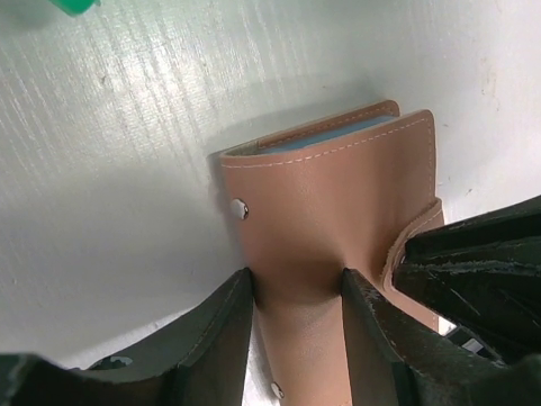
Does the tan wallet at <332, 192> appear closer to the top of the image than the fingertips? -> yes
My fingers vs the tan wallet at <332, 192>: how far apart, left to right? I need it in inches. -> right 0.4 in
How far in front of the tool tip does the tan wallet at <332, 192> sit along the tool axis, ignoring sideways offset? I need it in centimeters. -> approximately 1.2 cm
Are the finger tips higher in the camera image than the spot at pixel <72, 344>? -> yes
